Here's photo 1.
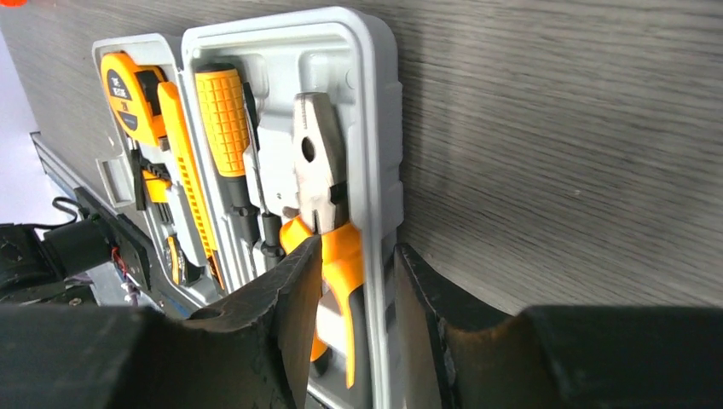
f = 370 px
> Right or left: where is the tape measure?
left
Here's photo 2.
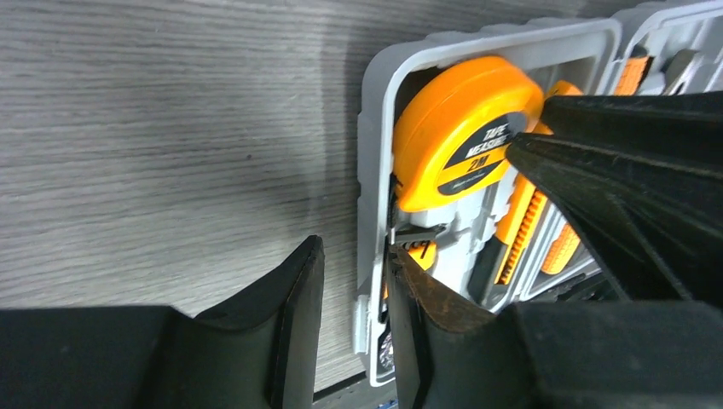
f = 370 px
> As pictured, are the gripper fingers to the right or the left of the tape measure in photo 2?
left
